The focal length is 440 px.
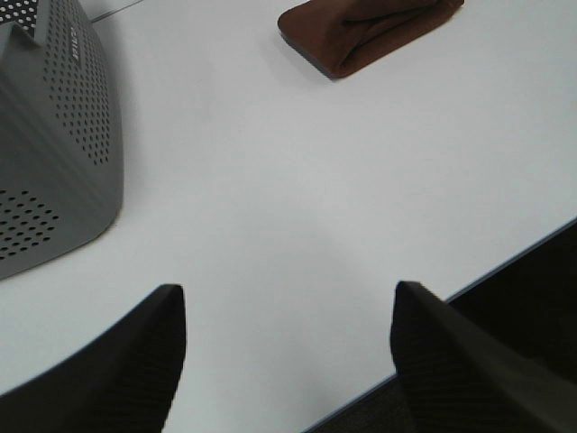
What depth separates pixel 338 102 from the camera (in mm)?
477

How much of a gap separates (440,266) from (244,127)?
244mm

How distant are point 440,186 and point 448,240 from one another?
5.4 cm

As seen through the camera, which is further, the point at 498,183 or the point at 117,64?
the point at 117,64

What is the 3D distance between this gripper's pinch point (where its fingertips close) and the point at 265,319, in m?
0.251

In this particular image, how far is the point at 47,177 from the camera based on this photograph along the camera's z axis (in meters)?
0.348

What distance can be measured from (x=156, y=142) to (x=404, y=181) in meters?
0.267

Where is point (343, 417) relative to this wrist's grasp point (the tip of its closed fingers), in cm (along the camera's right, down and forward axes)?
(4.1, 12.6, 20.1)

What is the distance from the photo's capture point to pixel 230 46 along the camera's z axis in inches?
21.95

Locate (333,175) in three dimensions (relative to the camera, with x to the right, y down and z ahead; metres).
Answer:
(0.044, -0.021, 0.427)

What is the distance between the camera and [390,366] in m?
0.328

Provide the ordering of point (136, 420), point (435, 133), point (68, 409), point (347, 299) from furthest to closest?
point (435, 133)
point (347, 299)
point (136, 420)
point (68, 409)

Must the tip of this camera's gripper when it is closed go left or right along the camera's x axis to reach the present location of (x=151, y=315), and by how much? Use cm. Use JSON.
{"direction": "left", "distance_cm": 2.9}

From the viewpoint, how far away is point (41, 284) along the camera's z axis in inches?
16.31

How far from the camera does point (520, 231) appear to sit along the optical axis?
368 millimetres

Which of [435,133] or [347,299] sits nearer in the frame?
[347,299]

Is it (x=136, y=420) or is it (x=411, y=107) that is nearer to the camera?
(x=136, y=420)

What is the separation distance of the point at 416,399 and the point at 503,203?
322 millimetres

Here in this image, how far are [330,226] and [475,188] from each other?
132 mm

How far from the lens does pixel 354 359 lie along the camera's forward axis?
1.099ft

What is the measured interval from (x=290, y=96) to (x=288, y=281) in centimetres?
21.7

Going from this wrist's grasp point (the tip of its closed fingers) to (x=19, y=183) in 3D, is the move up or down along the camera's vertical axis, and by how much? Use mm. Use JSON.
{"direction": "up", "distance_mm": 42}

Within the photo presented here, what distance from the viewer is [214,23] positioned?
1.927 ft

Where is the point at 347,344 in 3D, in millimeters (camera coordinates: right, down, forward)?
(46, 113, 341)

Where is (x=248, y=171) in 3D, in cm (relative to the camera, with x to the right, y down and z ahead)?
(-3.9, -2.5, 44.6)

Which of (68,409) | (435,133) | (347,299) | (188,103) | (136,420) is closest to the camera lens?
(68,409)

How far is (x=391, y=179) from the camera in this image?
414 mm
